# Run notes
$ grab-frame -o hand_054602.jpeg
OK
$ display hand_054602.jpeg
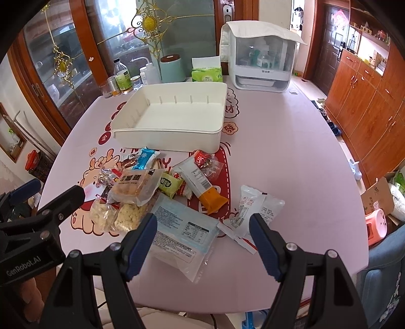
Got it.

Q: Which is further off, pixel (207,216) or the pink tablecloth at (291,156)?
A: the pink tablecloth at (291,156)
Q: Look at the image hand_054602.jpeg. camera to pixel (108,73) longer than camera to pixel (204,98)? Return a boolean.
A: true
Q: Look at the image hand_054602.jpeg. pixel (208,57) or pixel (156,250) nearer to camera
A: pixel (156,250)
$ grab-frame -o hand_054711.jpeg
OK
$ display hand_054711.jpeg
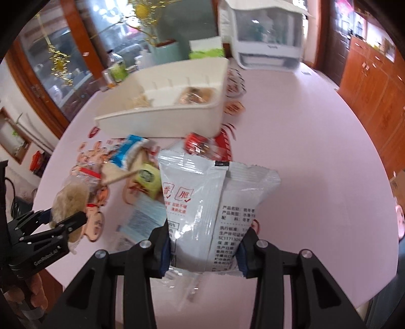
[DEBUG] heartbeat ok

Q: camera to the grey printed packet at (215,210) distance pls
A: 0.087 m
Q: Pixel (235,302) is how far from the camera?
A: 0.151 m
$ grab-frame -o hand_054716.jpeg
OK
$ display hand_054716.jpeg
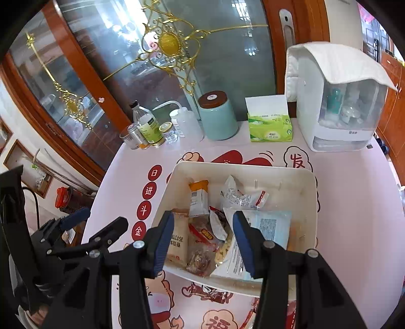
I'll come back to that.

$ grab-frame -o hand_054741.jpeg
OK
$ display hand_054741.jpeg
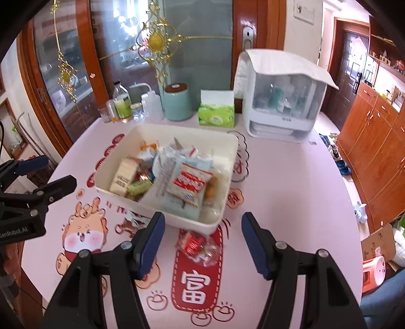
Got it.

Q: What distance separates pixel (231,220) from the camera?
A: 0.328 m
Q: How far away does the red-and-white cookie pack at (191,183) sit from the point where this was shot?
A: 0.297 m
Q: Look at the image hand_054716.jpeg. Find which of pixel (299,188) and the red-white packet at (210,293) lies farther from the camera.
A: pixel (299,188)
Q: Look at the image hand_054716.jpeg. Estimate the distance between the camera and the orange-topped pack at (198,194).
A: 0.358 m
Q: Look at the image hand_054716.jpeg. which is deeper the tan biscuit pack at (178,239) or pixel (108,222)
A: pixel (108,222)
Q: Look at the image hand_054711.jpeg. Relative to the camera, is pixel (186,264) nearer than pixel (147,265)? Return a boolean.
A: false
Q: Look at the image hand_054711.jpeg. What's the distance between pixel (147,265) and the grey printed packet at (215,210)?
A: 0.049 m
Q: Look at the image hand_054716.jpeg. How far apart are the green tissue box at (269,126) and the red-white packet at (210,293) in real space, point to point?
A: 0.436 m
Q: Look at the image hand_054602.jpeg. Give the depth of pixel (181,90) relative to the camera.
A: 0.470 m
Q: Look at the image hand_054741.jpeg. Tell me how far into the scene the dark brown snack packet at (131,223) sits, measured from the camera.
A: 0.310 m
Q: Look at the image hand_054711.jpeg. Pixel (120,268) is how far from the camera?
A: 0.063 m
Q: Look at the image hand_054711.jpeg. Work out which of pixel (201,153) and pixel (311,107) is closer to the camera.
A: pixel (201,153)
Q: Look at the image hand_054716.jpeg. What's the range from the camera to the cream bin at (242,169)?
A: 0.319 m
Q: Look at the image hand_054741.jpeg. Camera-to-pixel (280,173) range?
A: 0.405 m
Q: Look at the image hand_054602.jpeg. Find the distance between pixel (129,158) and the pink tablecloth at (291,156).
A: 0.434 m
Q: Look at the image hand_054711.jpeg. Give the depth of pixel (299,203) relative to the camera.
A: 0.205 m
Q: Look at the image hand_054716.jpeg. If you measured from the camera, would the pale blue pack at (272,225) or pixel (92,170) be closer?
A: the pale blue pack at (272,225)
